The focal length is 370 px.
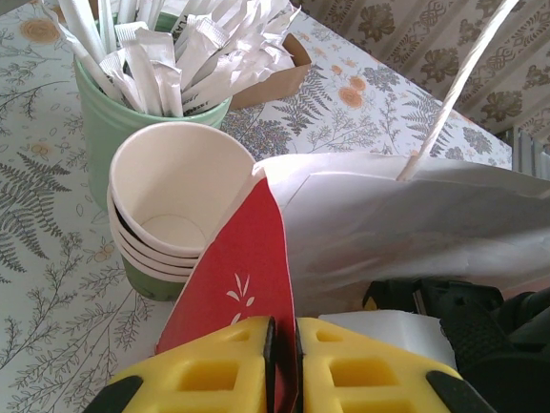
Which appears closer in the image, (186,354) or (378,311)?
(186,354)

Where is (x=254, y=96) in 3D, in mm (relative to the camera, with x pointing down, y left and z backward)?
(-138, 26, -465)

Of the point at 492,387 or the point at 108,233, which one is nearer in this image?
the point at 492,387

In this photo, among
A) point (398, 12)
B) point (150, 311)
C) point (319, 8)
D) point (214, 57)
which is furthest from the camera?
point (319, 8)

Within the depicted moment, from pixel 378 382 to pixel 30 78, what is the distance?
0.45m

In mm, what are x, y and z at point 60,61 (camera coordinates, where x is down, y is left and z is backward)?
(-162, 240, -410)

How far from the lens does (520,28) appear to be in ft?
1.89

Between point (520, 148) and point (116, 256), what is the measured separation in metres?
0.70

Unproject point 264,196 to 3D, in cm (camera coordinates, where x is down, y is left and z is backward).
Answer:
(-0.3, 0.3, -10.7)

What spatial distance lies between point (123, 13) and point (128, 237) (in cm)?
15.9

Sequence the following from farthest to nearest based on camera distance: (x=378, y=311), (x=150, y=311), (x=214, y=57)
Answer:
(x=150, y=311), (x=214, y=57), (x=378, y=311)

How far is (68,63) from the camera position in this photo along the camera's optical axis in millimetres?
412

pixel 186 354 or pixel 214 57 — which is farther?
pixel 214 57

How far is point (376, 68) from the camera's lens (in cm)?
62.7

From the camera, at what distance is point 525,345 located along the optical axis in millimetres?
148

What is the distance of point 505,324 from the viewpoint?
0.577 feet

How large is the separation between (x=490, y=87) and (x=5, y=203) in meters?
0.75

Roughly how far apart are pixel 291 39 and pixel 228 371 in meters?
0.49

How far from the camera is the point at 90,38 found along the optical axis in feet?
0.70

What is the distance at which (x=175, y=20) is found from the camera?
0.27 m

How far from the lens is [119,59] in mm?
175

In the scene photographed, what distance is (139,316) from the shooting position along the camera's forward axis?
31.8cm

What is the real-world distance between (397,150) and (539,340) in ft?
1.41
